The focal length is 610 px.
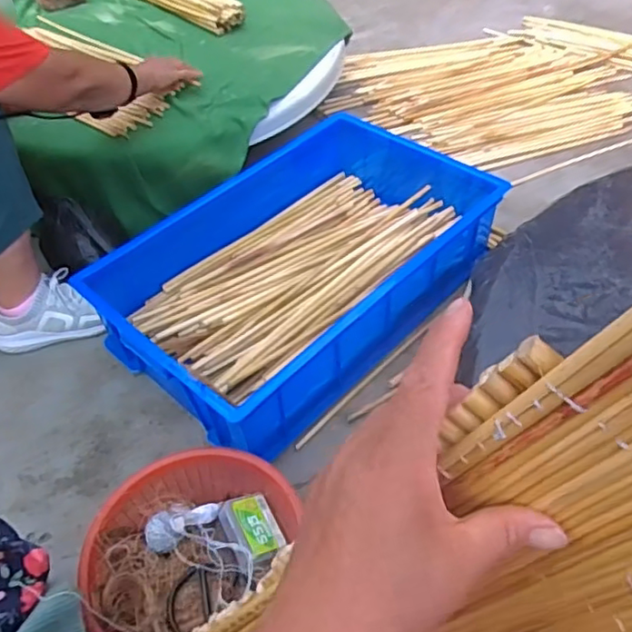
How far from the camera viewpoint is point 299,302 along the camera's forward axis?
3.553 feet

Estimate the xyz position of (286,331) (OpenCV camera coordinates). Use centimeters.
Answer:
(-5.0, 2.7, 103.3)

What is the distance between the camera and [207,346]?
1035mm

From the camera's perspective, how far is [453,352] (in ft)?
0.837

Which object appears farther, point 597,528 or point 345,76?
point 345,76

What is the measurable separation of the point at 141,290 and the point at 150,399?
20.9 cm

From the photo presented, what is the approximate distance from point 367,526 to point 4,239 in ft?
3.106

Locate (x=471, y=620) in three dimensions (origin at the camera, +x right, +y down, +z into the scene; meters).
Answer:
(0.080, 0.157, 0.313)

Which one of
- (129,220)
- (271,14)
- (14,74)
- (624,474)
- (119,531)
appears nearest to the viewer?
(624,474)

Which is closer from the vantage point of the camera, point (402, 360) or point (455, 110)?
point (402, 360)

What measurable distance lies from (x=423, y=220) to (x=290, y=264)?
0.285 m

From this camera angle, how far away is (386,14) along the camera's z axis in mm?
2122

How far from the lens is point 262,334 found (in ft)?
3.391

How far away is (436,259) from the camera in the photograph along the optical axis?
1.052 metres

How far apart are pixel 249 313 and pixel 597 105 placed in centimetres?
109.8

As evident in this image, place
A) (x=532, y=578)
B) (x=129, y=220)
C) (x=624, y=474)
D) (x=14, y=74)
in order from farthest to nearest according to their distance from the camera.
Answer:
(x=129, y=220), (x=14, y=74), (x=532, y=578), (x=624, y=474)

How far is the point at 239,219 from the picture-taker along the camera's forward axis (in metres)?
1.262

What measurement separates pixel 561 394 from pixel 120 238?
1174mm

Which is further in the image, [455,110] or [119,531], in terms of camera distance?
[455,110]

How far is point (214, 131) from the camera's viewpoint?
1.219 m

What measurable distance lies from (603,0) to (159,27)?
4.944 feet

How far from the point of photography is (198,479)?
0.866m

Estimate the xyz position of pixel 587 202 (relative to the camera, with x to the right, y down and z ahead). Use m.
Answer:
(0.406, -0.169, 0.913)
